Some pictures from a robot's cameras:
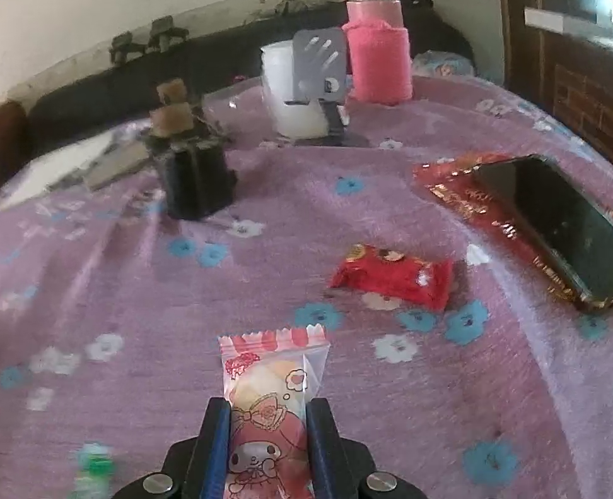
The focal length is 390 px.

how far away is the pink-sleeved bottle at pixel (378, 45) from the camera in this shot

42.8cm.

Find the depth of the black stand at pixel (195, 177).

29.2cm.

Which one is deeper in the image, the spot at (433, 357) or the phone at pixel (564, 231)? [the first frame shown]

The phone at pixel (564, 231).

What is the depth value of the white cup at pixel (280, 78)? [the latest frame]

37.7cm.

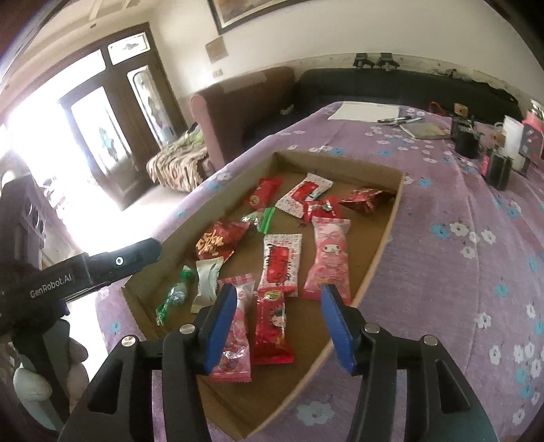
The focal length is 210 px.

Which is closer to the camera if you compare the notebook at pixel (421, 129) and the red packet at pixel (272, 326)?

The red packet.

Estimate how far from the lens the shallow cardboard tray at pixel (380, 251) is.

14.9cm.

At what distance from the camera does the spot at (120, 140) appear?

201.6cm.

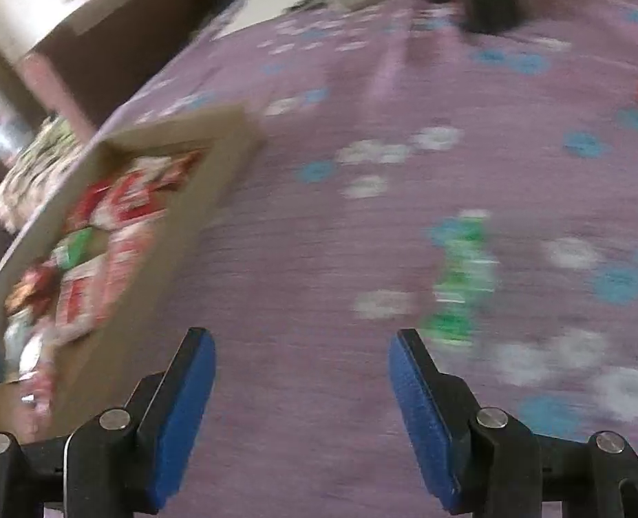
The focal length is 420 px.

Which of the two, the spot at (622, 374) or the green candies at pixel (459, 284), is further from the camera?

The green candies at pixel (459, 284).

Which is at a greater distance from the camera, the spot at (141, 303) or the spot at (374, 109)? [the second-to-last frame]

The spot at (374, 109).

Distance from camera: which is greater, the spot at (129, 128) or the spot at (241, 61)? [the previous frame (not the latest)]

The spot at (129, 128).

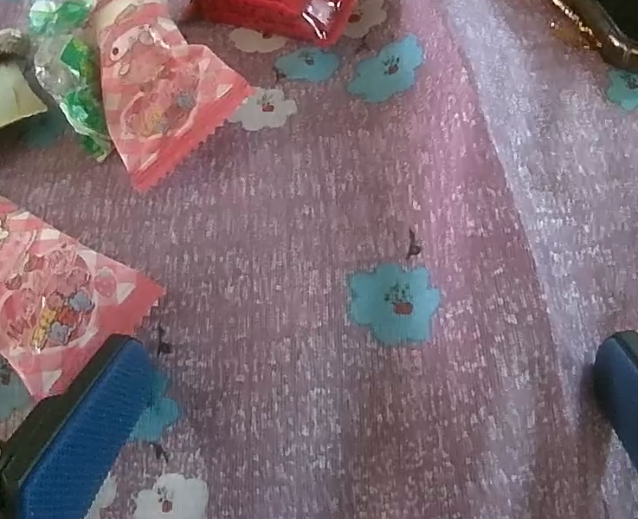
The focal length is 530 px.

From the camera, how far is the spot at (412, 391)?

10.9cm.

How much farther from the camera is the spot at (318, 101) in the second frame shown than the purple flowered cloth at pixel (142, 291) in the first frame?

109.9cm.

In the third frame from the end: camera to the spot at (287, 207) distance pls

25.0cm.

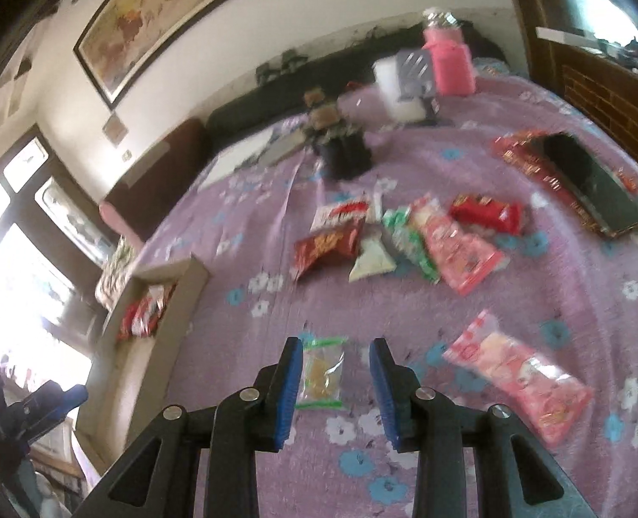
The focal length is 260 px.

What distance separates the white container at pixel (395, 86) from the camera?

31.0cm.

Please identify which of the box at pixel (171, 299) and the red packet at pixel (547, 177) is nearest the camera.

The red packet.

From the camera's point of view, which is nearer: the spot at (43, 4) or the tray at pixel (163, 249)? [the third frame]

The tray at pixel (163, 249).

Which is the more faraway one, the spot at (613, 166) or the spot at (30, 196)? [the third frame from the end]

The spot at (30, 196).

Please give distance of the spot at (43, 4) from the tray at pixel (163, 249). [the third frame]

292.6cm.

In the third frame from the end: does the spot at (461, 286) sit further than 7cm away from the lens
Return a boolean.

True

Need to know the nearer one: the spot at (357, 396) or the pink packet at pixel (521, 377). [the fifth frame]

The pink packet at pixel (521, 377).

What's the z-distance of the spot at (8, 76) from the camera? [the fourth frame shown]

15.5cm.

